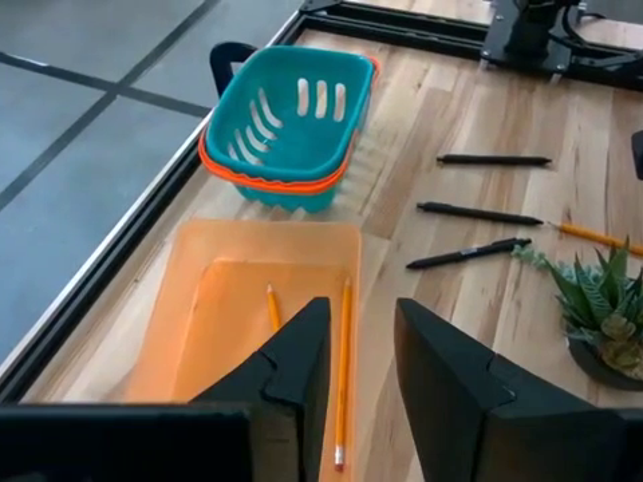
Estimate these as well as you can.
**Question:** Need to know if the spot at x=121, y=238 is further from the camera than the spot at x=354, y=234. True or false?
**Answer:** true

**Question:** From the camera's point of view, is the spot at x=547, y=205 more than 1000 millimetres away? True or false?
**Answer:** false

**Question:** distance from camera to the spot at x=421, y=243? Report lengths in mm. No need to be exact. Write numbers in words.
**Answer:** four hundred ninety-three millimetres

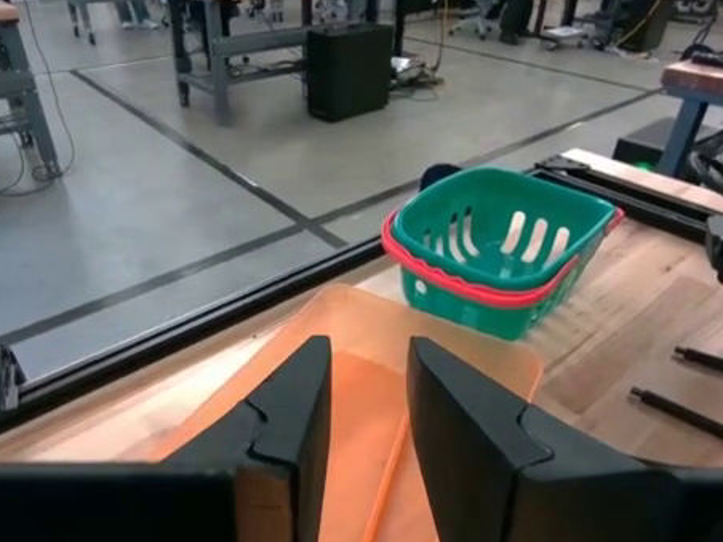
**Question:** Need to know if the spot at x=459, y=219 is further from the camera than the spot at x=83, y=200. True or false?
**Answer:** false

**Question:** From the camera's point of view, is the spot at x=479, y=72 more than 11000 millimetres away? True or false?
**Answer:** false

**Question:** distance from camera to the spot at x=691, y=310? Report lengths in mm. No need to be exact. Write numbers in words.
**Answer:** five hundred fifty-six millimetres

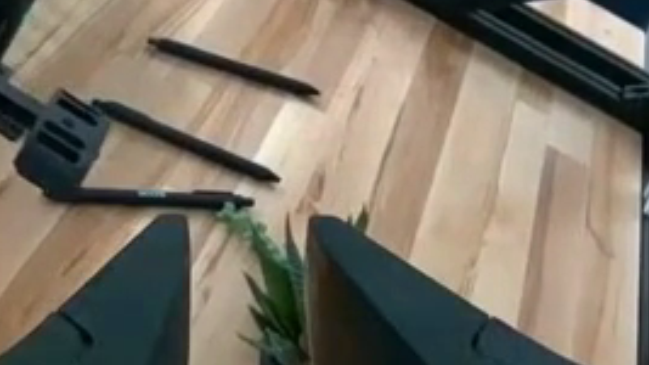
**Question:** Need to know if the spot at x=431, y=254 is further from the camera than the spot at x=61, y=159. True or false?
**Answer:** true

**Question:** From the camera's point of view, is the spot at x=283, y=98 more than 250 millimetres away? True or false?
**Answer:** true

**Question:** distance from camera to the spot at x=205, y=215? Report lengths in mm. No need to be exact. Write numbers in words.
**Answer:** five hundred thirty-two millimetres

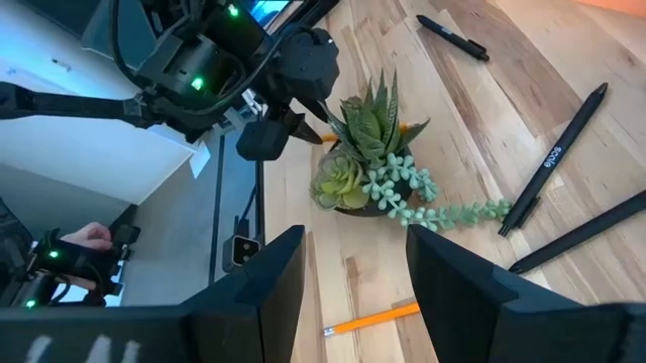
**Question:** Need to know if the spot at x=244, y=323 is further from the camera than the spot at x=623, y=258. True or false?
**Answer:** false

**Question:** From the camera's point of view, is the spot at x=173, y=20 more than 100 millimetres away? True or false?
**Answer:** true

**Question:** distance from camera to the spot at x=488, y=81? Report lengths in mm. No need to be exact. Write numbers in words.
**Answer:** three hundred thirty-four millimetres

